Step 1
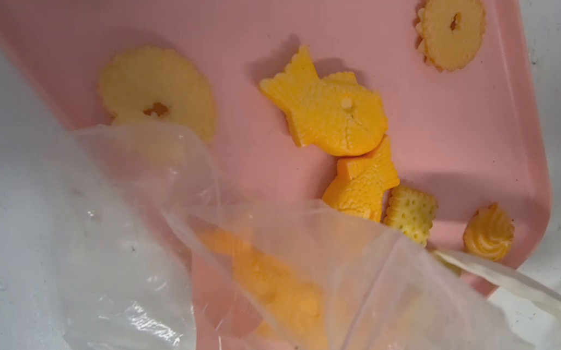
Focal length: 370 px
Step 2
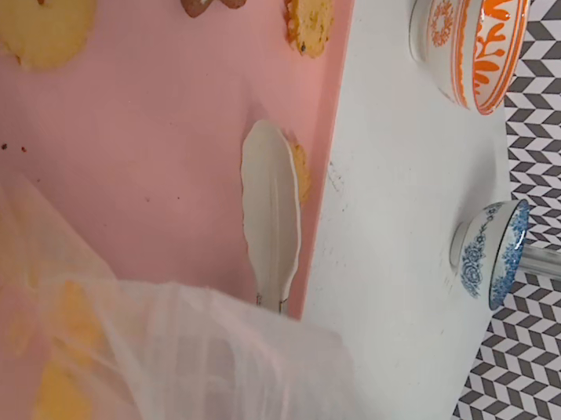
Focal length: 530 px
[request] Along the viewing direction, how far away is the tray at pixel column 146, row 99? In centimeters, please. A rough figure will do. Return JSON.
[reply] {"estimate_cm": 24}
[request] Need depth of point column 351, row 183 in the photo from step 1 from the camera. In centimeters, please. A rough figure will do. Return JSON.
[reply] {"estimate_cm": 18}
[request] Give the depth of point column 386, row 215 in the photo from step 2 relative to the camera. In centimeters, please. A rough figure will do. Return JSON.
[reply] {"estimate_cm": 52}
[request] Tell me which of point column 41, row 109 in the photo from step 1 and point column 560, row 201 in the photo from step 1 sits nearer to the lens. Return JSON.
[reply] {"estimate": "point column 41, row 109 in the photo from step 1"}
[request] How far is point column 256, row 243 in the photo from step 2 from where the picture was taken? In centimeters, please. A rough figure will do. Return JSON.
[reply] {"estimate_cm": 32}
